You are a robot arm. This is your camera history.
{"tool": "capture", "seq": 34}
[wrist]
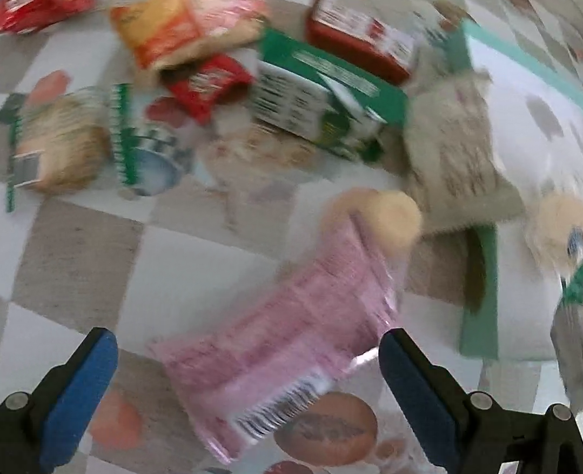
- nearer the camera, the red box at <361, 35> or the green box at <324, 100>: green box
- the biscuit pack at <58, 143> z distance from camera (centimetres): 13
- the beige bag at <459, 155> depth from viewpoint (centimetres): 15
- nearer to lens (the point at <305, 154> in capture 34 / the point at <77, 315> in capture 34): point at <77, 315> in capture 34
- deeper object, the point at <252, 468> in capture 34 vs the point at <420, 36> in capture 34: point at <420, 36> in capture 34
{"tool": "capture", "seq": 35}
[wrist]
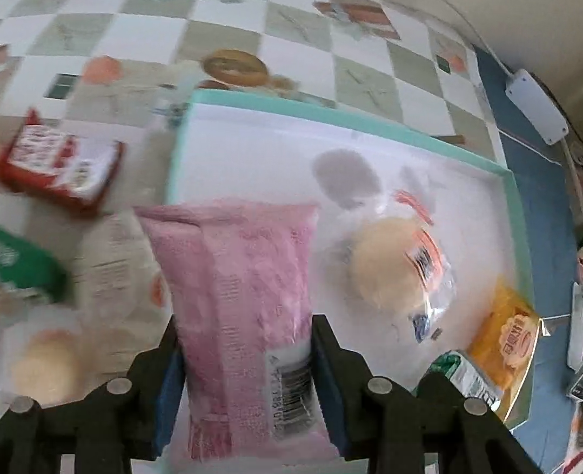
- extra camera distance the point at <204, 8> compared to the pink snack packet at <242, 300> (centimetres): 15
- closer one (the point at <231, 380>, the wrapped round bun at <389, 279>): point at <231, 380>
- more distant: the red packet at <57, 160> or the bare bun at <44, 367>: red packet
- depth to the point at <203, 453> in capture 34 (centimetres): 13
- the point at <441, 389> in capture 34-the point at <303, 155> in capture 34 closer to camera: point at <441, 389> in capture 34
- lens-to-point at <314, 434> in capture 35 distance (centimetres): 10
